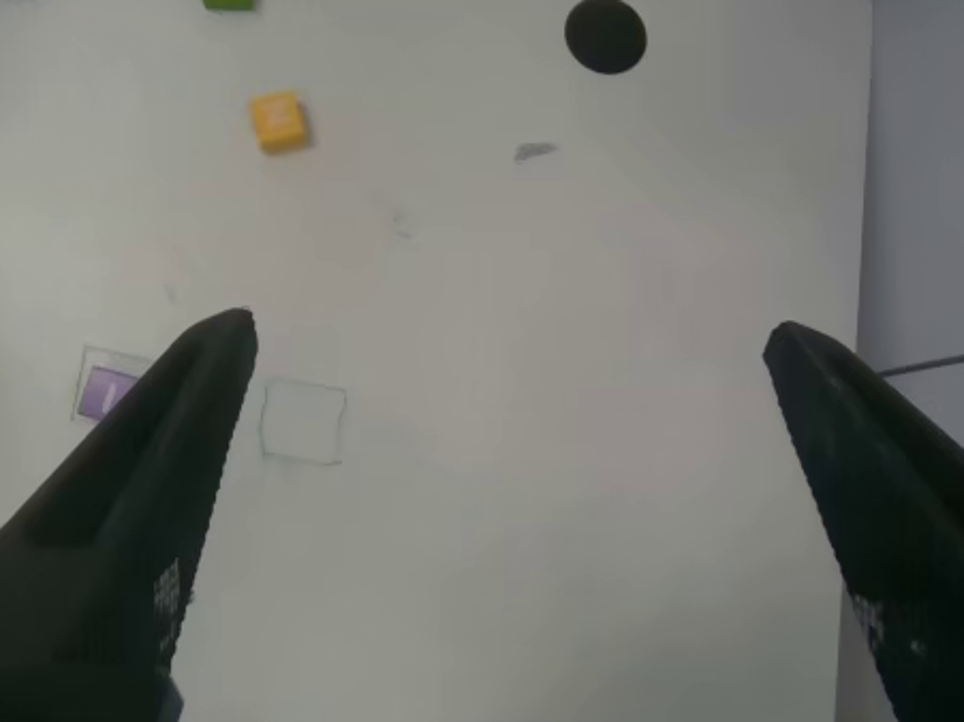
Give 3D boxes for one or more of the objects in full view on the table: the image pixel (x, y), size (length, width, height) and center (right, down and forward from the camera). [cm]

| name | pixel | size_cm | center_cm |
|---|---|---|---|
| yellow letter block | [278, 120] | [3.3, 3.1, 1.8] | [-12.9, -15.0, 44.0] |

